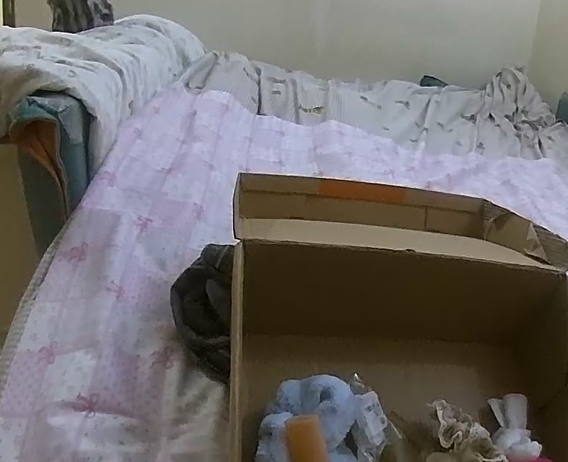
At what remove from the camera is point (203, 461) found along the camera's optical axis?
29.3 cm

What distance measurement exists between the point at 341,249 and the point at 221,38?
1.545 meters

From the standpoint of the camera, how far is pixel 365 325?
378 mm

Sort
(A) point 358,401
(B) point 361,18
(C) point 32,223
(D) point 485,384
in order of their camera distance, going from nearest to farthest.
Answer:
(A) point 358,401, (D) point 485,384, (C) point 32,223, (B) point 361,18

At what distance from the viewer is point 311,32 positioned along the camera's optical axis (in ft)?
5.437

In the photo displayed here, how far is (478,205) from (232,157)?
43.7 centimetres

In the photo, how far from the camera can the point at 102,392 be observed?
329 millimetres

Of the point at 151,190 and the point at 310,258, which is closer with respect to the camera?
the point at 310,258

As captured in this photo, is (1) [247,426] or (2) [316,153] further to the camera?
(2) [316,153]

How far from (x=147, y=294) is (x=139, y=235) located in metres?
0.094

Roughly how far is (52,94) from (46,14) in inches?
49.38

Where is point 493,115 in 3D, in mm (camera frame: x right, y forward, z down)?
(732, 1479, -447)

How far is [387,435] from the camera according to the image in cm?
30.3

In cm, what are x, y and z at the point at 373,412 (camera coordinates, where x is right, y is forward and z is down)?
(6.5, 30.2, 12.9)

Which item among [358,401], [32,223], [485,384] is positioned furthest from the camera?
[32,223]

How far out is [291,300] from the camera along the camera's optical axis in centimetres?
35.2

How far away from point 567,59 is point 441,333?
65.70 inches

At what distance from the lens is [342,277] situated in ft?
1.111

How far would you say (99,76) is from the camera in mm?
605

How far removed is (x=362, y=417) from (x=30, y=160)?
0.490m

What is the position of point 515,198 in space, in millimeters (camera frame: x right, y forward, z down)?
(451, 817, -83)

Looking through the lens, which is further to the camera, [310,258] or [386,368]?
[386,368]

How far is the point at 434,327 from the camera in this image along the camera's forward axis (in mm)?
383
